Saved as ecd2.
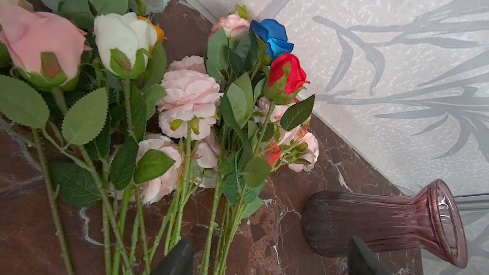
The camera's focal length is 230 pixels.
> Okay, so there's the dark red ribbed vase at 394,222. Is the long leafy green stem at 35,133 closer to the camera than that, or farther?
closer
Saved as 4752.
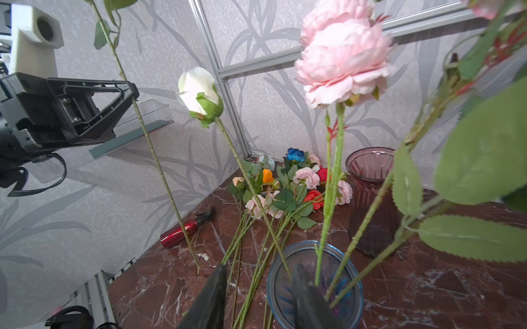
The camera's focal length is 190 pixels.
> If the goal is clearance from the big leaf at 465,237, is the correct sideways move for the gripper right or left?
left
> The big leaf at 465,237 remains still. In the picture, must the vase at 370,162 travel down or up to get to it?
down
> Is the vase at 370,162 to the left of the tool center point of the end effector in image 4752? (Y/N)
N
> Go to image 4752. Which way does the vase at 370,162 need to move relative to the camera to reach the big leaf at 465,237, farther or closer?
closer
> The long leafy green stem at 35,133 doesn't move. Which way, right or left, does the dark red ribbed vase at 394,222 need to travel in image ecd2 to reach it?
left
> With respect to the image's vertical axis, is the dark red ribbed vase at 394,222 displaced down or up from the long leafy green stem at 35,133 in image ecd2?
down
